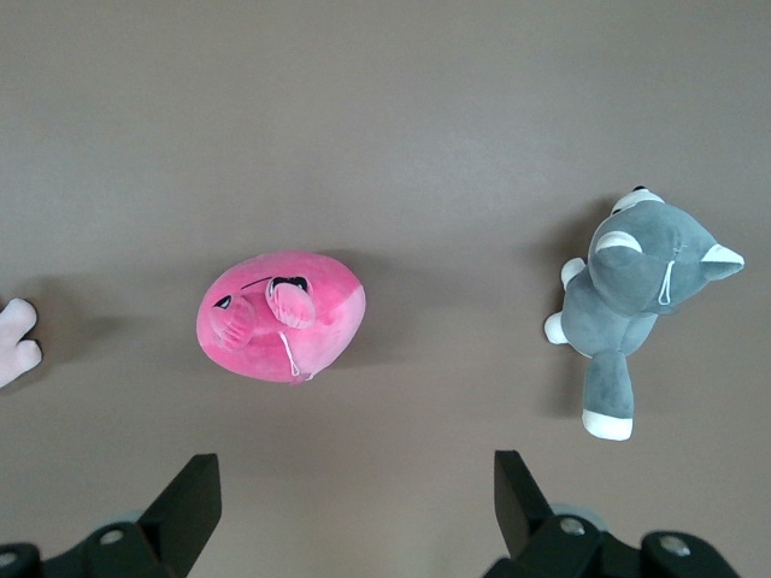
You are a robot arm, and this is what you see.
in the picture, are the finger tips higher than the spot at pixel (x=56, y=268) no
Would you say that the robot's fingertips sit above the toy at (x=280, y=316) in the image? no
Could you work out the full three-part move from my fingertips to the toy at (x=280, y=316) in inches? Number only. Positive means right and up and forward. -3.3, 0.3, 10.2
